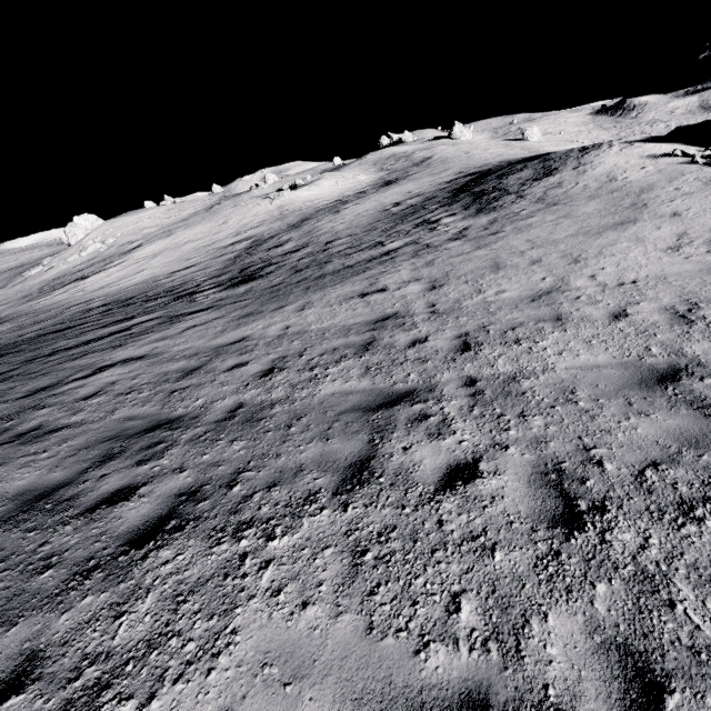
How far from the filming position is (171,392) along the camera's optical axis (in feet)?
24.5

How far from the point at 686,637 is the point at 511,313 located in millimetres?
6672

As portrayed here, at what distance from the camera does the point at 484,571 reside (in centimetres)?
290

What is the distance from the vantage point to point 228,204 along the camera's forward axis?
43406 mm

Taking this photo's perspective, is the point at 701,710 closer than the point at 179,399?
Yes

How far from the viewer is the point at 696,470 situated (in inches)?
142

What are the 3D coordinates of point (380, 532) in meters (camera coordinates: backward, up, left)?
(-3.35, -1.67, -0.24)

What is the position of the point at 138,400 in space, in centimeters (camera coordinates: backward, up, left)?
(-738, -93, 451)

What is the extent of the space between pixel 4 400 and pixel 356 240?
16.2m

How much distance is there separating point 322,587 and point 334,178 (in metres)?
47.0

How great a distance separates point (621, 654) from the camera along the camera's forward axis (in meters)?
2.30

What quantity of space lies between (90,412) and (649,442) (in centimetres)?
926

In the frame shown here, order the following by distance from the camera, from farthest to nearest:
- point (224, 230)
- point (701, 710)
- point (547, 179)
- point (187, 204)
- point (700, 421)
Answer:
1. point (187, 204)
2. point (224, 230)
3. point (547, 179)
4. point (700, 421)
5. point (701, 710)

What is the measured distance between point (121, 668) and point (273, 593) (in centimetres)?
108

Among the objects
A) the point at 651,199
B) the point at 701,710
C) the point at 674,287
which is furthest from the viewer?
the point at 651,199

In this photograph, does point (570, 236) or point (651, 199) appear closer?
point (570, 236)

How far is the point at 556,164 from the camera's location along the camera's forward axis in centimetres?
2156

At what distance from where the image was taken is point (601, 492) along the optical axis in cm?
351

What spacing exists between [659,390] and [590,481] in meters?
2.43

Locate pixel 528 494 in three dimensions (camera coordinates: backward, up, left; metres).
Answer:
(-3.61, -1.42, -1.75)

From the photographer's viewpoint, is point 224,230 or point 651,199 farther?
point 224,230

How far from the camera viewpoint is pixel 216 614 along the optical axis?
9.09ft

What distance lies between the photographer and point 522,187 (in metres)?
19.5
